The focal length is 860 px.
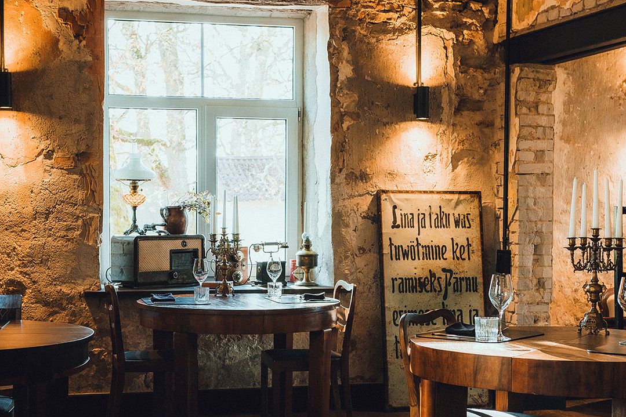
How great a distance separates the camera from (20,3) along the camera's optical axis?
5163mm

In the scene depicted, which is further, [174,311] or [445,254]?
[445,254]

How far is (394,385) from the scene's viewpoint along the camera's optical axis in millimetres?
5707

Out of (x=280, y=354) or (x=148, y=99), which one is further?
(x=148, y=99)

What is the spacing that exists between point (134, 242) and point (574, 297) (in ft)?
13.1

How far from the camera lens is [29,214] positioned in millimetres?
5118

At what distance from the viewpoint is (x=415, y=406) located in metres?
3.19

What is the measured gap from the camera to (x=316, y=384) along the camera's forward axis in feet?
15.2

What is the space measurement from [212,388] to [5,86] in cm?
230

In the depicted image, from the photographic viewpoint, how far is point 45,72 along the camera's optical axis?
5.19 metres

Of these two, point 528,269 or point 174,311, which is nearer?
point 174,311

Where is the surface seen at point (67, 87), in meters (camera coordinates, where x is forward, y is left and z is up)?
(5.22, 1.51, 0.75)

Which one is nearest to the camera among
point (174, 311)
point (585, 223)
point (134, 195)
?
point (585, 223)

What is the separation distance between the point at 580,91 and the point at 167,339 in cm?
428

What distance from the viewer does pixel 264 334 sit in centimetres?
536

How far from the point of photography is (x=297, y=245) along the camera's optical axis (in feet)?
20.4

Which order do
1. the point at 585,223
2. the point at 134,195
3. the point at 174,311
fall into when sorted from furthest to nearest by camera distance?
the point at 134,195
the point at 174,311
the point at 585,223

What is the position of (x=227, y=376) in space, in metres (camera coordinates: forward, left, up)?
(5.57, 0.56, -1.11)

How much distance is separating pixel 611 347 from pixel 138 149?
12.1 feet

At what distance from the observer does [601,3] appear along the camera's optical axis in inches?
206

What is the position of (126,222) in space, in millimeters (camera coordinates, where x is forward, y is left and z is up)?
(5807, 1280, -94)

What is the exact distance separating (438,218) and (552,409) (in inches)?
58.8

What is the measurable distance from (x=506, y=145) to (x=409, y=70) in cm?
85
